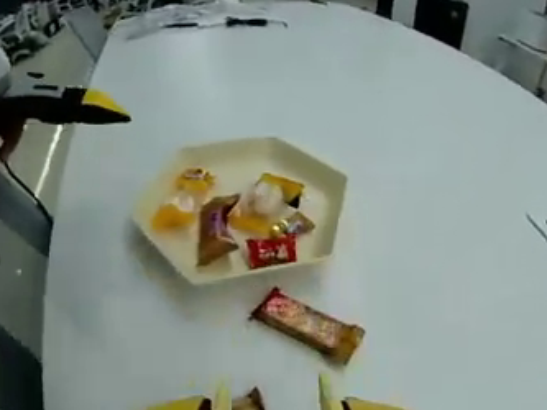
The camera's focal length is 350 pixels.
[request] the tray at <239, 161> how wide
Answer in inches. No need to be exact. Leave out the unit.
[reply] 8
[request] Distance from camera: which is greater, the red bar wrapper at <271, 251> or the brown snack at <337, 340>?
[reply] red bar wrapper
